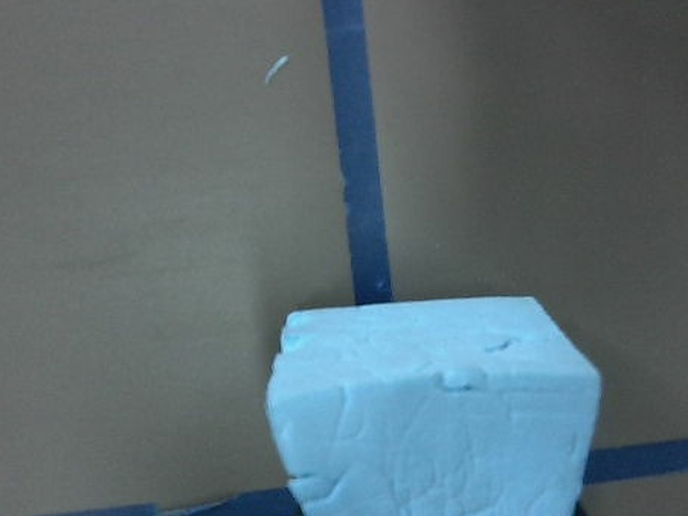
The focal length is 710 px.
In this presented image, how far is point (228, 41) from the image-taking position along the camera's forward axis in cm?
17.6

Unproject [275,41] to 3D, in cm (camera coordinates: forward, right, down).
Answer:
(17.6, -1.7, -5.3)

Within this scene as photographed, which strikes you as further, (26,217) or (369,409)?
(26,217)

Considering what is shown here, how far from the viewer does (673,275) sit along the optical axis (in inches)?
7.28

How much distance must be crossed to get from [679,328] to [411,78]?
0.098m

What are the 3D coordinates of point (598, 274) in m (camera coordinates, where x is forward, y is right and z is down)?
(0.185, 0.068, 0.004)

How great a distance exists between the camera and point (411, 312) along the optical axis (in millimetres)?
163

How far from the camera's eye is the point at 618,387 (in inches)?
7.45

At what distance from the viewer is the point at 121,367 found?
7.40 inches

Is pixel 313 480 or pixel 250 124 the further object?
pixel 250 124

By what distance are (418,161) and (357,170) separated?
16 millimetres

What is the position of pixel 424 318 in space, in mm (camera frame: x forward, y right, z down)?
(158, 18, 14)

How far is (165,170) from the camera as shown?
0.180m

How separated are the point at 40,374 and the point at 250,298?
0.059m

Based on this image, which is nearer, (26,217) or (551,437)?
(551,437)

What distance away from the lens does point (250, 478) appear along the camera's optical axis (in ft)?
0.633

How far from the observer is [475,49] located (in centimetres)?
17.6

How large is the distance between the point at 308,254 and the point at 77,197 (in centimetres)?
6.0

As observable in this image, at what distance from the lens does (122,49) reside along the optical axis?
0.577 feet

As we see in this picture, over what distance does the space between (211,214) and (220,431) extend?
0.191 ft

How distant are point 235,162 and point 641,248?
0.108 metres
